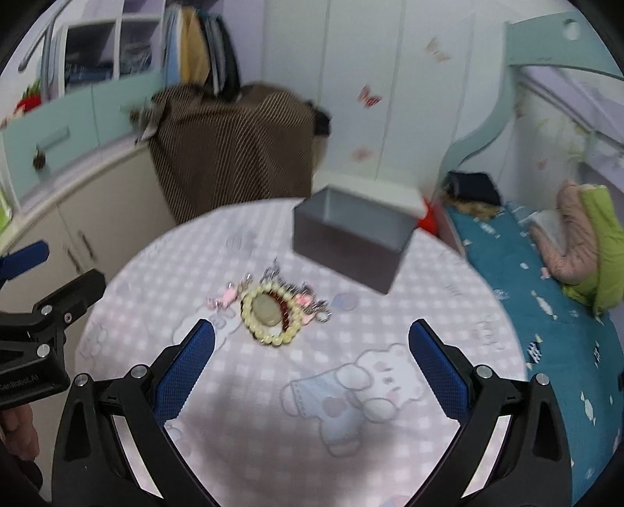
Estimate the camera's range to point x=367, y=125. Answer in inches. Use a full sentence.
The depth of point x=367, y=125 is 46.8 in.
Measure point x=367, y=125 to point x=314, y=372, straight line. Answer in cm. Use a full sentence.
The direct distance between point x=367, y=125 and point x=314, y=372 works out to 132.3 cm.
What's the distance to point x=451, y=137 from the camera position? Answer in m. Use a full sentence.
Point x=451, y=137 appears at a camera distance of 1.085 m.
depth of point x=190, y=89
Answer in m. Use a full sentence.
Along the camera's viewing axis, point x=190, y=89 is 0.748 m out.
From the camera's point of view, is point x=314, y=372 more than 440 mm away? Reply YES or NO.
NO
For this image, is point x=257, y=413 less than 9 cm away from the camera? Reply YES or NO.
NO
